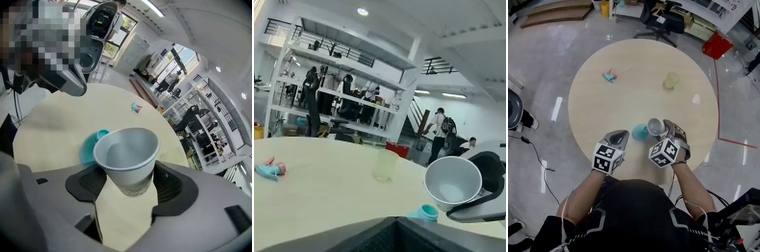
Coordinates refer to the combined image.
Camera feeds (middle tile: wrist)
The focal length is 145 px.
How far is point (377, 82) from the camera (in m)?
2.354
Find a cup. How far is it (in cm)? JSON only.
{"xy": [454, 181], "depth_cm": 21.4}
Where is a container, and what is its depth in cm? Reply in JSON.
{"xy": [426, 212], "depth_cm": 17.6}
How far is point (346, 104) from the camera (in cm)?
260.8
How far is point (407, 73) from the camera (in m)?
2.540
